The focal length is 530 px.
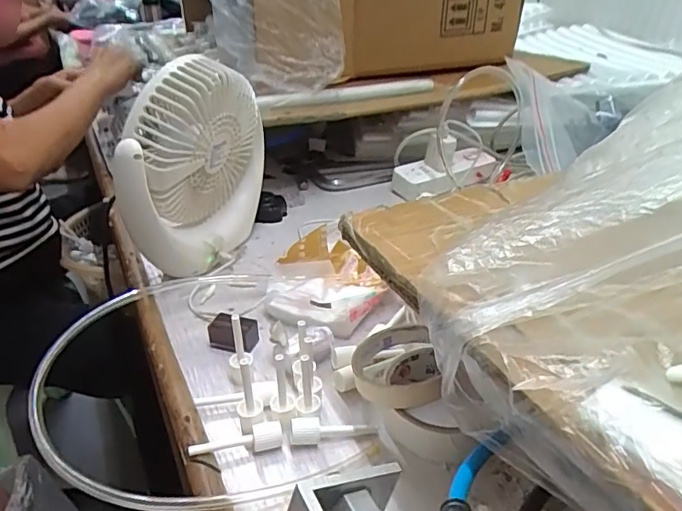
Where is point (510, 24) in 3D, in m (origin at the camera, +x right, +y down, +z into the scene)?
(0.278, -0.380, 0.879)

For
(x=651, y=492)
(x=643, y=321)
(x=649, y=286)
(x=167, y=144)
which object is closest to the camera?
(x=651, y=492)

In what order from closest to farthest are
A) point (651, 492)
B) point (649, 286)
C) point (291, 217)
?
point (651, 492), point (649, 286), point (291, 217)

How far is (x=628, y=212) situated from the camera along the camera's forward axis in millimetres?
240

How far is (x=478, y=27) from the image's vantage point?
0.845m

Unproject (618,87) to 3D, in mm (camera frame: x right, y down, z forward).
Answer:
(416, -252, 801)

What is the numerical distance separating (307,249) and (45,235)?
59.5cm

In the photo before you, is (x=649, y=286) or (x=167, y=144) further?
(x=167, y=144)

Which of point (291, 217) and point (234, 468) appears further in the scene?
point (291, 217)

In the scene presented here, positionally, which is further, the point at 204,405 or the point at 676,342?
the point at 204,405

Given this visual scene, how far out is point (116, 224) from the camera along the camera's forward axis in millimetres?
688

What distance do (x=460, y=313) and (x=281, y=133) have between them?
55.8 cm

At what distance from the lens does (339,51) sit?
27.13 inches

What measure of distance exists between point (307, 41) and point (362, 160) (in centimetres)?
23.7

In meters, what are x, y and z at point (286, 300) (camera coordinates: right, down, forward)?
(-0.050, 0.041, 0.494)

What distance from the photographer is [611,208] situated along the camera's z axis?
0.248 metres

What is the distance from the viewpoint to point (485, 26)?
852mm

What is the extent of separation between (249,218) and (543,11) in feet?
2.897

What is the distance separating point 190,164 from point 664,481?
455mm

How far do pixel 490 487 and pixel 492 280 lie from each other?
0.179 m

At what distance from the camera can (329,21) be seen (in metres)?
0.711

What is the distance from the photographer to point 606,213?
24.7 cm

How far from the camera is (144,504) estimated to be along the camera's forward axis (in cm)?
33.5
